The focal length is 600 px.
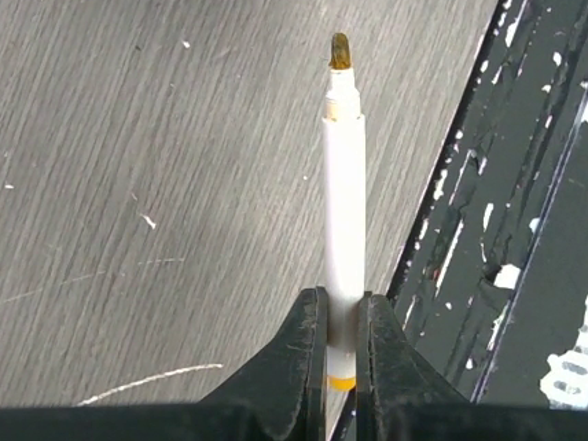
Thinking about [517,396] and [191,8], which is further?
[517,396]

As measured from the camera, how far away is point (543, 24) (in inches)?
11.48

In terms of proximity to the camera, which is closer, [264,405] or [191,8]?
[264,405]

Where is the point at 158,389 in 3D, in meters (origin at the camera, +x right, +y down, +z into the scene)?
(-0.060, 0.076, 0.270)

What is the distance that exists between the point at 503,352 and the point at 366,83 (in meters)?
0.152

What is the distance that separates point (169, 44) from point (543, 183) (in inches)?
7.59

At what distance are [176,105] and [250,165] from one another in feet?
0.135

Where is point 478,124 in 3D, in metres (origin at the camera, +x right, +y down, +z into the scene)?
(0.092, -0.048, 0.289)

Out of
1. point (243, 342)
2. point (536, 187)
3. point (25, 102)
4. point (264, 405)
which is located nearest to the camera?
point (264, 405)

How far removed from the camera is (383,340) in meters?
0.104

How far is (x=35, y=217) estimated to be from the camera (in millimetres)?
258

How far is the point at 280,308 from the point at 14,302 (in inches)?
4.44

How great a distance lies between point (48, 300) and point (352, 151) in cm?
18.4

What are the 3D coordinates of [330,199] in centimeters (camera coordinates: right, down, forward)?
(0.8, -0.5, 13.2)

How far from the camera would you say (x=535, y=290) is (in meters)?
0.296

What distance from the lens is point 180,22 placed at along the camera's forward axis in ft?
0.863

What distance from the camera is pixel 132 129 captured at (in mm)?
262

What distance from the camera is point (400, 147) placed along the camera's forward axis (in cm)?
28.3

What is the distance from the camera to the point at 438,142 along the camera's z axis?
0.286 meters

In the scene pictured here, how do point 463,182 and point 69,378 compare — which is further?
point 463,182

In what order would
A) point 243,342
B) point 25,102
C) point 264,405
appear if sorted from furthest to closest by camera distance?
point 243,342
point 25,102
point 264,405

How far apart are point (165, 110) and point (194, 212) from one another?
46mm

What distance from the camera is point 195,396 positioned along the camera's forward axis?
27.3 centimetres
